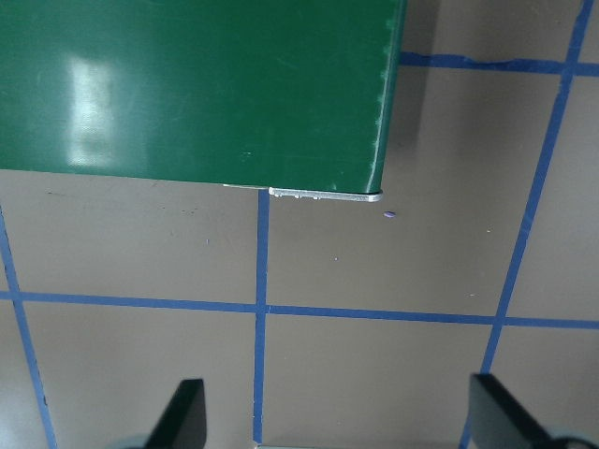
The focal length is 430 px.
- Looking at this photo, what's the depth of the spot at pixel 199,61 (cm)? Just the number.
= 27.6
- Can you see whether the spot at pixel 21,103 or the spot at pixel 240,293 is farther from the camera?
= spot at pixel 240,293
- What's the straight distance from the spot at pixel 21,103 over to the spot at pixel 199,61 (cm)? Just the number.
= 12.3
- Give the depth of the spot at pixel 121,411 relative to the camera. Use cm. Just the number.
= 48.8
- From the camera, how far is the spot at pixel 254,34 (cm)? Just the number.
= 27.0
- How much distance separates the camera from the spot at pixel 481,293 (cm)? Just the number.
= 42.0
